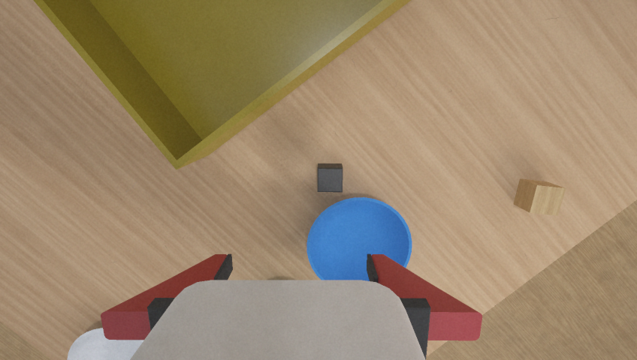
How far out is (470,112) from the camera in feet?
1.06

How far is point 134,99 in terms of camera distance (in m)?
0.26

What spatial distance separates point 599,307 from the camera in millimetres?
1160

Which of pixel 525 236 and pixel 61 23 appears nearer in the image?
pixel 61 23

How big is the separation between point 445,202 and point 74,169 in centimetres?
39.5

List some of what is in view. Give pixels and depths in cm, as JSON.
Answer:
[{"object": "bowl", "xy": [356, 238], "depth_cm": 35.3}, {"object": "cube", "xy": [539, 196], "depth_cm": 31.5}, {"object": "block", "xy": [330, 177], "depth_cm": 31.6}]

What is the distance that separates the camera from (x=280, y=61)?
0.31 m

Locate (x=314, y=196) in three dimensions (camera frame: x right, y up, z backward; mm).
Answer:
(-4, -17, -347)

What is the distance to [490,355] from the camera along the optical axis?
121.1 cm

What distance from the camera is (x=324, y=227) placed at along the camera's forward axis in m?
0.34

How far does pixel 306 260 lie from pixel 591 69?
344 millimetres

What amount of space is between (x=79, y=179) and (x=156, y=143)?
15.7cm

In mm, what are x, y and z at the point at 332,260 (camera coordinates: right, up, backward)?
(15, -88, -353)

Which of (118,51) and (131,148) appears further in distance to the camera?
(131,148)

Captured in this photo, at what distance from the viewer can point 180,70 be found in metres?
0.32

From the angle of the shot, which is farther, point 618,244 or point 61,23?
point 618,244

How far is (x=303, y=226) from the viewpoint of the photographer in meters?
0.35

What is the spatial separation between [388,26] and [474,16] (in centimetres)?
8.0
